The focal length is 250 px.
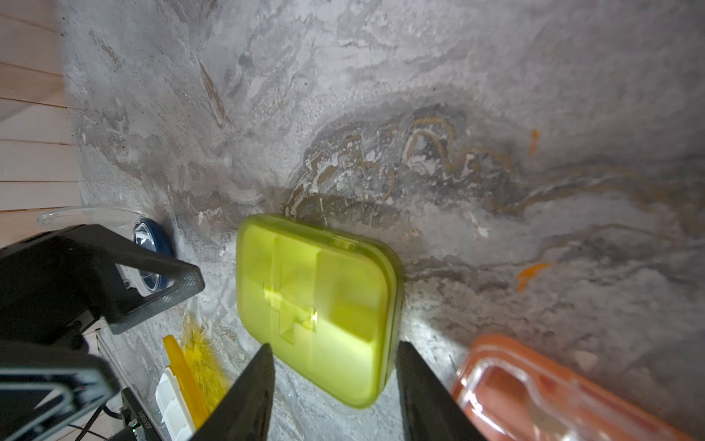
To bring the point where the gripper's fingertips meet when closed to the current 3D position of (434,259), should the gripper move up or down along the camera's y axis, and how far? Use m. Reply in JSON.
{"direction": "up", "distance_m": 0.034}

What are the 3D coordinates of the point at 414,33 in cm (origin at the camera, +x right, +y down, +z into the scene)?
(3.0, -6.7, 9.6)

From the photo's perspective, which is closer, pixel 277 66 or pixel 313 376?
pixel 313 376

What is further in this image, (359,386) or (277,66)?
(277,66)

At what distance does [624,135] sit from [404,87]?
0.068 meters

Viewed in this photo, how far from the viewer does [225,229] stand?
0.628 feet

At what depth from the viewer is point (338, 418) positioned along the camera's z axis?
0.480ft

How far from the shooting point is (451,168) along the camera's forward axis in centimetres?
9.4

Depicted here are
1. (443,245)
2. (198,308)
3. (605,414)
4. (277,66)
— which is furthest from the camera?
(198,308)

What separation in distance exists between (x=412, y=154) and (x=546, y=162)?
0.044m

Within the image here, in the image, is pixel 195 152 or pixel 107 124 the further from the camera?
pixel 107 124

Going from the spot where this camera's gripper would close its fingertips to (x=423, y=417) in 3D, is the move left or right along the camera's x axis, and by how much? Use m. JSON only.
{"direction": "right", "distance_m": 0.024}

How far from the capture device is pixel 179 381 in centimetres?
24.7

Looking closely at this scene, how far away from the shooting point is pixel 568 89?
2.89 inches

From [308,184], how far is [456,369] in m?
0.106

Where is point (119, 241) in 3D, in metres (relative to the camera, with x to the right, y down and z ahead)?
(-0.127, 0.013, 0.143)

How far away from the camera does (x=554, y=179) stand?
0.078 m

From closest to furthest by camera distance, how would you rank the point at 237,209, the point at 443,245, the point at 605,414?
the point at 605,414
the point at 443,245
the point at 237,209

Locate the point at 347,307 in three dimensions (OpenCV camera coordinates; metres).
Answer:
(0.004, 0.034, 0.101)

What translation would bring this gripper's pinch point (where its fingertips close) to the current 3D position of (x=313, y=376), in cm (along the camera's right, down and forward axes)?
(-1.3, 2.1, 2.3)

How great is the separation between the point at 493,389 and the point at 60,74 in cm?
74.9

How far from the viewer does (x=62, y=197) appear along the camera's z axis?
0.491 m

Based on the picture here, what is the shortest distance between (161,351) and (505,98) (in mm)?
421

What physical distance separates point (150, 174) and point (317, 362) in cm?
26.6

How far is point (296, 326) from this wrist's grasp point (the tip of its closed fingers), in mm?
32

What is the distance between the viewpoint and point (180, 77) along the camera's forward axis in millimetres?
203

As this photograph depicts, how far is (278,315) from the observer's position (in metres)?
0.126
